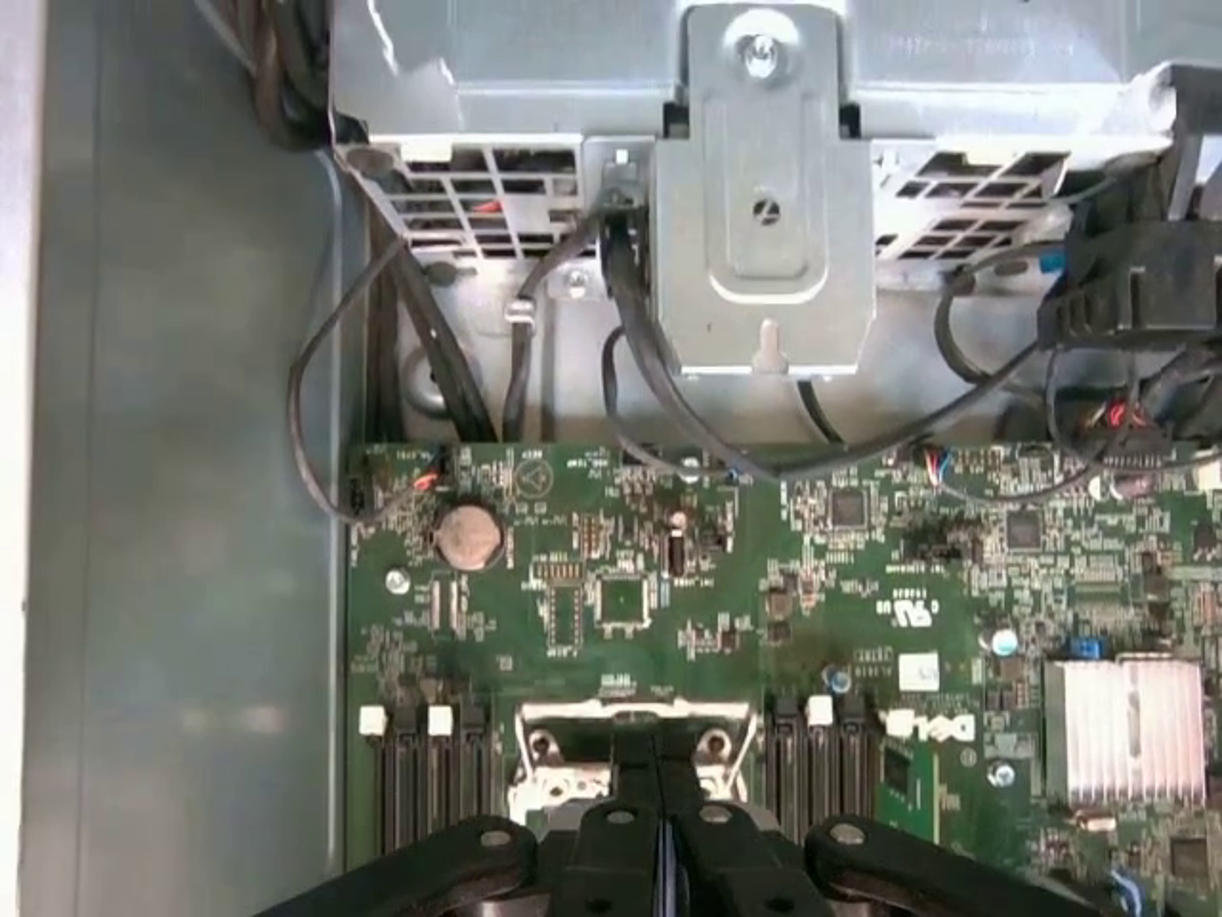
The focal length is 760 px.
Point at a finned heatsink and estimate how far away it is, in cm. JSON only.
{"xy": [1127, 725], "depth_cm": 23.6}
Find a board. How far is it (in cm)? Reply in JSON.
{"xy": [860, 581], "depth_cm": 24.6}
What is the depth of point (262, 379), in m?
0.19
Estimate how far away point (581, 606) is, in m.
0.24
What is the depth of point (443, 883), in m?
0.10
